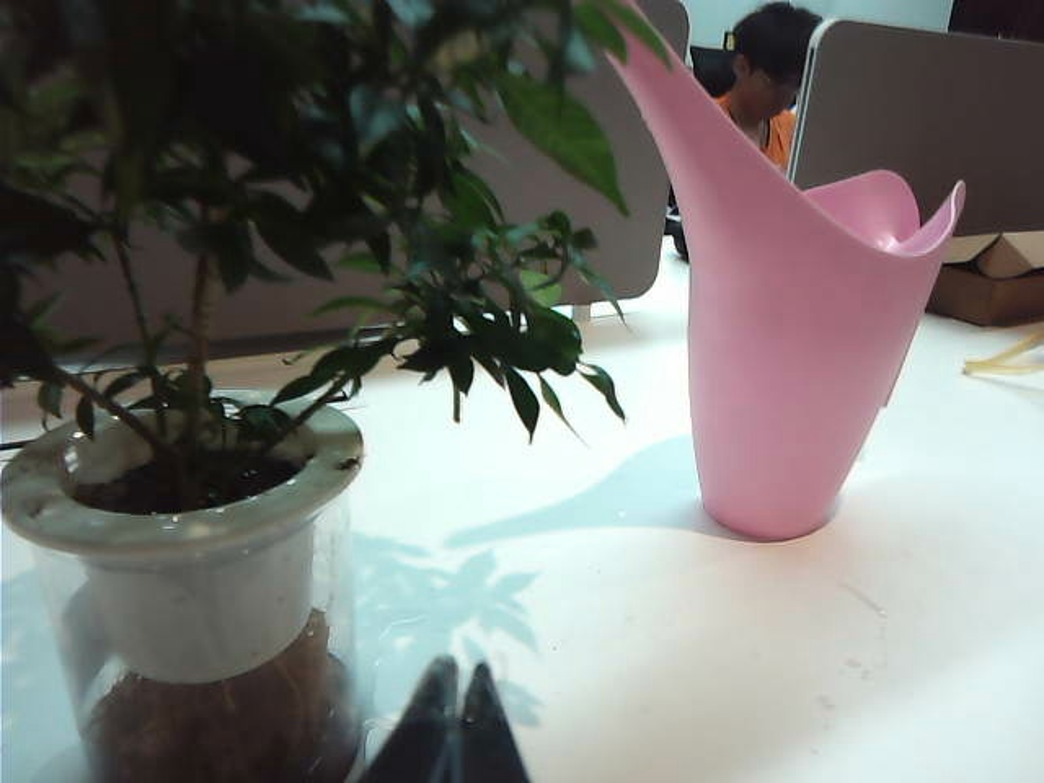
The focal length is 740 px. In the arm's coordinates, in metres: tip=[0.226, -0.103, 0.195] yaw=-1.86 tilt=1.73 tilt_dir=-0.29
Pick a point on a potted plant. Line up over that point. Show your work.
Potted plant: pixel (291, 131)
Going straight down, the gripper lands: below the picture
Error right in the picture ≈ -0.040 m
Error up in the picture ≈ 0.080 m
Picture right, in the arm's axes = (cos(yaw), sin(yaw)) = (cos(-1.86), sin(-1.86)) = (-0.285, -0.958)
Picture up, in the arm's axes = (-sin(yaw), cos(yaw)) = (0.958, -0.285)
Move = error right × picture right + error up × picture up = -0.040 × (-0.285, -0.958) + 0.080 × (0.958, -0.285) = (0.088, 0.016) m
New position = tip + move = (0.226, -0.103) + (0.088, 0.016) = (0.314, -0.087) m
Length of the move = √(0.088² + 0.016²) = 0.089 m
Lined up already (within 0.02 m)? 0.089 ≥ 0.02, so no
